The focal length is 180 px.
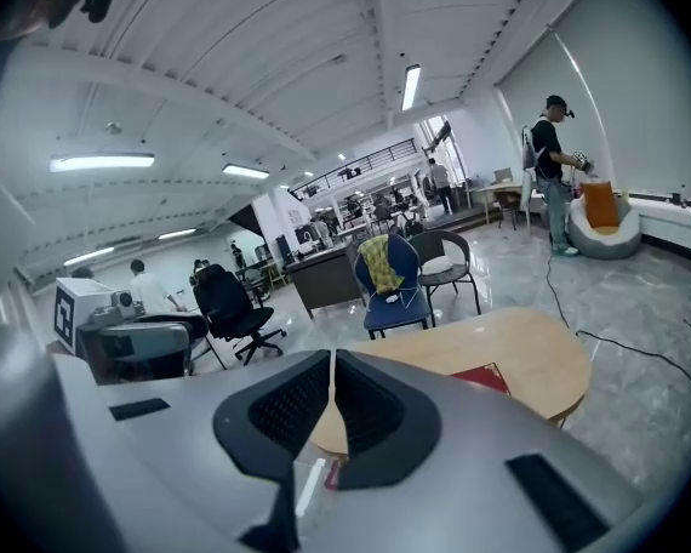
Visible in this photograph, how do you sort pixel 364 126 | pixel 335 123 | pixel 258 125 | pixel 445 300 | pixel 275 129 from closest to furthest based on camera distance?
pixel 445 300 → pixel 258 125 → pixel 275 129 → pixel 335 123 → pixel 364 126

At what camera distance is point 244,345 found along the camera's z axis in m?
2.084

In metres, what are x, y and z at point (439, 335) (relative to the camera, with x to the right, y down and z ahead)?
(0.387, 0.246, 0.706)

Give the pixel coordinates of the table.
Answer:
(507,341)

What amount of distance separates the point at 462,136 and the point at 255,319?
5.808 m

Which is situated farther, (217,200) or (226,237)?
(226,237)

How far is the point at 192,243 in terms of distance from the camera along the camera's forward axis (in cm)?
400.3

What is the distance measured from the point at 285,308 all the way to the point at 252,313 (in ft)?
3.672

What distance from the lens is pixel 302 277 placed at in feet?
6.905

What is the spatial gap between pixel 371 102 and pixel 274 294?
442.0 cm

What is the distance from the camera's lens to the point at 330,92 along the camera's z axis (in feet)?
6.294

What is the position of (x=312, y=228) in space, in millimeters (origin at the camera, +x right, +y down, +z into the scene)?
(-860, -1237, 4568)

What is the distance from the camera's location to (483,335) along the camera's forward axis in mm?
601

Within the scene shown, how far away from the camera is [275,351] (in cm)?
187.0

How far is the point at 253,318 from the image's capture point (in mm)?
1783

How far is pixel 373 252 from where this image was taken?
1.247 meters

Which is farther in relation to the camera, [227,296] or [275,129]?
[275,129]

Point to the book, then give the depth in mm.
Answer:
(484, 377), 414 mm

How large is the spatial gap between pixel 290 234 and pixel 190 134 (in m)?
3.310
